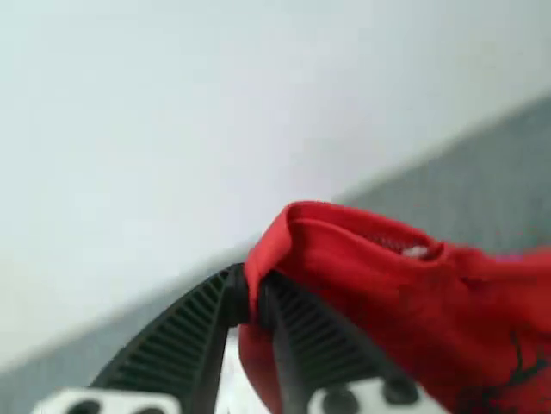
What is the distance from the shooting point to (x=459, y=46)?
1.589 ft

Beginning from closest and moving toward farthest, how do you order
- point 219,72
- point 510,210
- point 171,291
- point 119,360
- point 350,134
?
point 119,360 → point 219,72 → point 510,210 → point 350,134 → point 171,291

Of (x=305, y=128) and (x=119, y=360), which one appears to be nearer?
(x=119, y=360)

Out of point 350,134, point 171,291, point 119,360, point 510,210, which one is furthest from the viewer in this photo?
point 171,291

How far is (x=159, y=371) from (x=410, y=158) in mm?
504

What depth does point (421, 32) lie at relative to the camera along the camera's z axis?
447 mm

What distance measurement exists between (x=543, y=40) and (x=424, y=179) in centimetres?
24.4

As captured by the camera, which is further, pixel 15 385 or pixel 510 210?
pixel 15 385

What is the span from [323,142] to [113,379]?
0.434m

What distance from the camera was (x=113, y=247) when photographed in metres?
0.504

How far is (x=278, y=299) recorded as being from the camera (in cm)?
11.3

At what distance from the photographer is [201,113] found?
41.2 centimetres

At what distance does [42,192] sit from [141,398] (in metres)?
0.419

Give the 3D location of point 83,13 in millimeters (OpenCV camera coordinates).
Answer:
(-157, -161, 321)

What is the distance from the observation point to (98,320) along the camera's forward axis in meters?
0.562

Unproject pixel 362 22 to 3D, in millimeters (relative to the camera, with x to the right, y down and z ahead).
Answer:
(93, -195, 409)

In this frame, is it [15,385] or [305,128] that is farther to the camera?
[15,385]

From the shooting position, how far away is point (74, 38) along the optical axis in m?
0.331

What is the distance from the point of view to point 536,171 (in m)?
0.459

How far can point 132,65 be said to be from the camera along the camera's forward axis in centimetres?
35.9

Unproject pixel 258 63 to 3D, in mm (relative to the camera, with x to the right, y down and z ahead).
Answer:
(-16, -148, 395)

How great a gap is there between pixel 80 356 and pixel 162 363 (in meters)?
0.526
